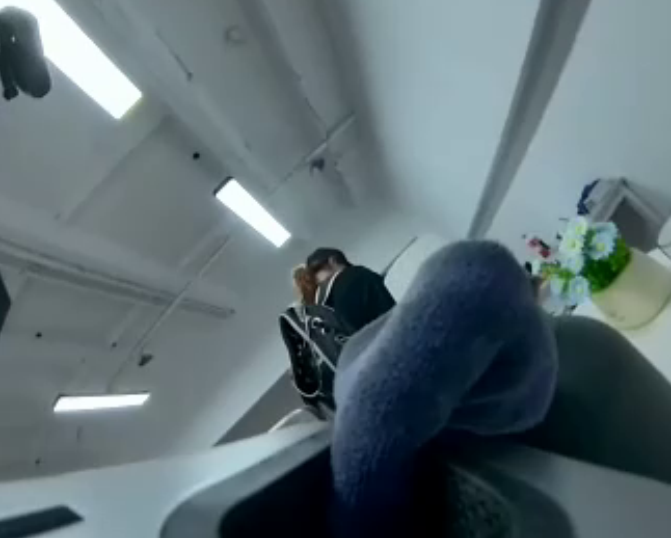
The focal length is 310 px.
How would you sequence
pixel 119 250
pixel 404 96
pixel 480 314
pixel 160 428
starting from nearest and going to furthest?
1. pixel 480 314
2. pixel 404 96
3. pixel 119 250
4. pixel 160 428

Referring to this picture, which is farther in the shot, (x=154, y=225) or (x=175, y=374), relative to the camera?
(x=175, y=374)

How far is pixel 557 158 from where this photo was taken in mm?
1725

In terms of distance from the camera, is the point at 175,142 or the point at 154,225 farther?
the point at 154,225

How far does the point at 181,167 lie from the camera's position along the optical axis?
267.4 cm

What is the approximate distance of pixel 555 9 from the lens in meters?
0.975

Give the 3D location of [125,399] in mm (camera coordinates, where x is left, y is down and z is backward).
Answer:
(2462, 1504, -3199)

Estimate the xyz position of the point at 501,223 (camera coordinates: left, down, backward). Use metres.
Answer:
(-1.717, -0.480, -2.965)

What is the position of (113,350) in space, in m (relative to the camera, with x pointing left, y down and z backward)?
(2.742, 0.982, -3.432)

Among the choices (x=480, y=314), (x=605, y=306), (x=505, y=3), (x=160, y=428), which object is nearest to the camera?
(x=480, y=314)

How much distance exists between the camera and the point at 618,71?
3.184 feet

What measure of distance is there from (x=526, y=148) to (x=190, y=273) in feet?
11.889

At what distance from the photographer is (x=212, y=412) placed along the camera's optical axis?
421.3cm

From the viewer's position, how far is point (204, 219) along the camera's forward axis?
10.677 ft

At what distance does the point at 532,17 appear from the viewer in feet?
3.372

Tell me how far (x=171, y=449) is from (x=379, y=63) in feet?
17.977

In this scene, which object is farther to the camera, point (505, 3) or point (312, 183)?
point (312, 183)

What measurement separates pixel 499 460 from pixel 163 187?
10.368 ft

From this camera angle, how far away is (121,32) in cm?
147.5

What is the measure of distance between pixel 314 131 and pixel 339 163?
55.9 centimetres

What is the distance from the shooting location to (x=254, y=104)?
2.628 meters

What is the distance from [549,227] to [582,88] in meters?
1.407

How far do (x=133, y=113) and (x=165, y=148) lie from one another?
0.430 m
